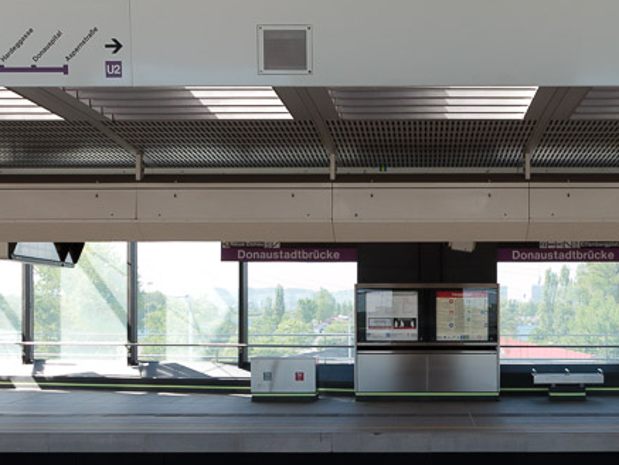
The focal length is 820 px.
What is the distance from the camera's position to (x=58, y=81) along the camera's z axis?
10.8 feet

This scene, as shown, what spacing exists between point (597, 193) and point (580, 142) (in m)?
1.14

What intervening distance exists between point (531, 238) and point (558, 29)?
4.80 m

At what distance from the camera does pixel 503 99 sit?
4260 mm

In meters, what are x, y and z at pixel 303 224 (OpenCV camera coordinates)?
(-0.01, -0.05, 7.76)

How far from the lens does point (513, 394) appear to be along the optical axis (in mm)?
14639

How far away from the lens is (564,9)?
9.93 feet

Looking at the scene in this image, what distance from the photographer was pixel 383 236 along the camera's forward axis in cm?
789

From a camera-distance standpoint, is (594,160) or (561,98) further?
(594,160)

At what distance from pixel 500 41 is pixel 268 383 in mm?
11812

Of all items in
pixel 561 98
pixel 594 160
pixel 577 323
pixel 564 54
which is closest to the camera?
pixel 564 54

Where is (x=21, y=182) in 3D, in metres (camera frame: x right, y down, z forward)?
(-2.60, -0.42, 8.11)

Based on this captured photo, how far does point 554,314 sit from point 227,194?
9.65 meters

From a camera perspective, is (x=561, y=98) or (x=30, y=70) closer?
(x=30, y=70)

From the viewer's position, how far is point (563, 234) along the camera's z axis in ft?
24.3

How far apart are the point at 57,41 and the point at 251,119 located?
2.16 metres

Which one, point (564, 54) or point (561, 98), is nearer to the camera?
point (564, 54)

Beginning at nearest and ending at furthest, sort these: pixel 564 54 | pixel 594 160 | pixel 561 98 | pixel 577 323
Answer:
pixel 564 54 < pixel 561 98 < pixel 594 160 < pixel 577 323

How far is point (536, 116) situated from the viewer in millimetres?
4916

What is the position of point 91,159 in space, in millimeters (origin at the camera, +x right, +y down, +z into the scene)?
(-1899, -616, 7799)

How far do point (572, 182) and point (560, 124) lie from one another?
7.00ft

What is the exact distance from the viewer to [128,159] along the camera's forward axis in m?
7.86

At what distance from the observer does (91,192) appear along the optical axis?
7.85 meters
